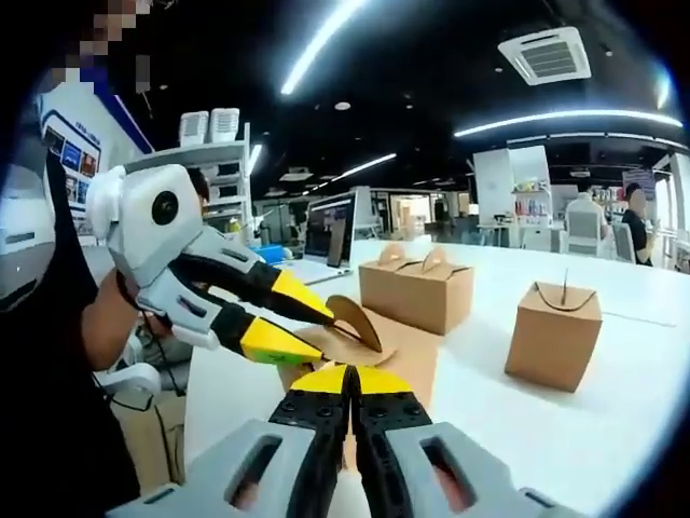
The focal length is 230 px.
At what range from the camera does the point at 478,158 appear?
4.279 m

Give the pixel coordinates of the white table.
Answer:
(604, 432)

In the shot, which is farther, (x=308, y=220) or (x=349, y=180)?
(x=349, y=180)

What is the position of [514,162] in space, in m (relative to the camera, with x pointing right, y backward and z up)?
(2.906, -2.962, 1.739)

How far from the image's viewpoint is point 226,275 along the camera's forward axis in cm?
15.2

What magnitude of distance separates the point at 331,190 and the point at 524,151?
4.477 m

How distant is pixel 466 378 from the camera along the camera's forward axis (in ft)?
0.652

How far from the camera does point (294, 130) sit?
3460mm

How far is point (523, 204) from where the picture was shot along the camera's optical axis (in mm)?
2855

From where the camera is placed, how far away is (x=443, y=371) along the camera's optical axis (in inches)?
8.59

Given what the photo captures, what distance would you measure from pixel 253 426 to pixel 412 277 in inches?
11.86

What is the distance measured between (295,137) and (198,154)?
2.397 m

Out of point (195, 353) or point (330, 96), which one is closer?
point (195, 353)

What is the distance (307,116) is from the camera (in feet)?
9.918

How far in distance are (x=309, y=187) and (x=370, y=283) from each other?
18.337ft

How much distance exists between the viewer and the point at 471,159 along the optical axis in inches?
180.51

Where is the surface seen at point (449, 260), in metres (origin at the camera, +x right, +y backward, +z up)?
(0.365, -0.787, 0.001)

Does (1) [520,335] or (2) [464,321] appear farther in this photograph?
(2) [464,321]
